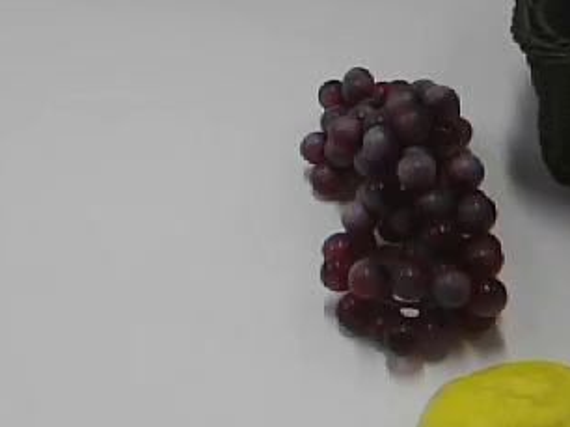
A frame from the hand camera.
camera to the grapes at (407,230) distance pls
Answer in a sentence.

The grapes at (407,230) have a depth from the camera of 40 cm.

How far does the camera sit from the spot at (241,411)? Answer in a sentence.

The z-distance from the camera to the spot at (241,411) is 39 cm.

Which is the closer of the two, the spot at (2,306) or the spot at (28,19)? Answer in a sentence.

Looking at the spot at (2,306) and the spot at (28,19), the camera sits closer to the spot at (2,306).

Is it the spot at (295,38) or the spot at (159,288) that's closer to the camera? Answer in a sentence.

Checking the spot at (295,38) against the spot at (159,288), the one with less depth is the spot at (159,288).

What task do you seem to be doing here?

I may be getting ready to pick up the bunch of grapes, though no gripper is in view to confirm it.

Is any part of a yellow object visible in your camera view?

Yes, part of one.

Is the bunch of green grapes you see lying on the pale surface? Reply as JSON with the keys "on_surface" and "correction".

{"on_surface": true, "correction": "The grapes are dark red-purple, not green."}

